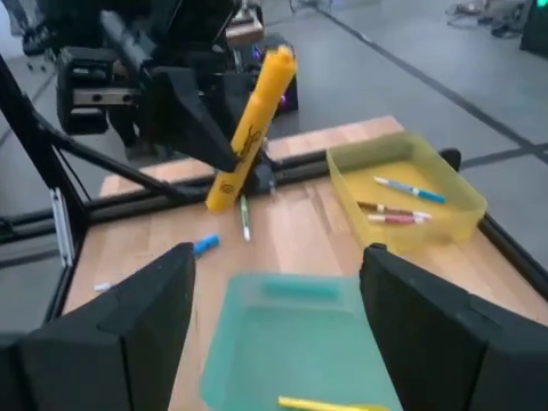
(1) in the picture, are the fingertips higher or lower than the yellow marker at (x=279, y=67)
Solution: Lower
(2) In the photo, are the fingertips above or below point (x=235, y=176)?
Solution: Below
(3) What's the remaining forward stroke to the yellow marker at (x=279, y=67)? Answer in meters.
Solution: 0.138 m
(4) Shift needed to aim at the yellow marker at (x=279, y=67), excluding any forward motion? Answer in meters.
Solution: Right by 0.011 m, then up by 0.054 m
